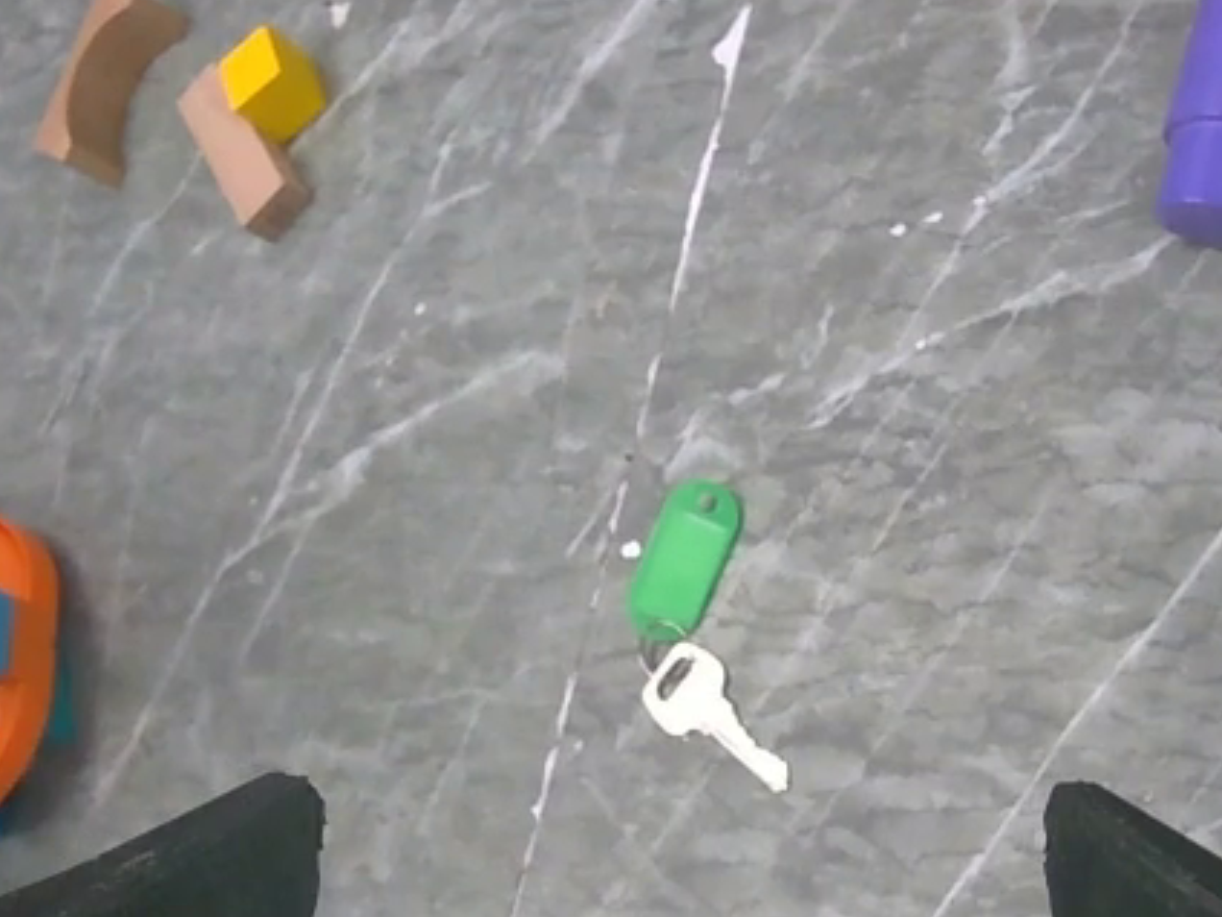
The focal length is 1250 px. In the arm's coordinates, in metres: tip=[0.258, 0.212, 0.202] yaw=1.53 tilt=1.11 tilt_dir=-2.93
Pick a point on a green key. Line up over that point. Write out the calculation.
Green key: at (687, 552)
Going straight down, the gripper lands at: (1054, 839)
Offset right in the picture ~ -0.101 m
Offset up in the picture ~ 0.085 m
Picture right, in the arm's axes = (cos(yaw), sin(yaw)) = (cos(1.53), sin(1.53)) = (0.041, 0.999)
Picture up, in the arm's axes = (-sin(yaw), cos(yaw)) = (-0.999, 0.041)
Move = offset right * picture right + offset up * picture up = -0.101 * (0.041, 0.999) + 0.085 * (-0.999, 0.041) = (-0.089, -0.097) m
Target = tip + move = (0.258, 0.212) + (-0.089, -0.097) = (0.169, 0.115) m
Length of the move = sqrt((-0.089)**2 + (-0.097)**2) = 0.132 m
Lined up before moving (within 0.02 m)? 0.132 >= 0.02, so no
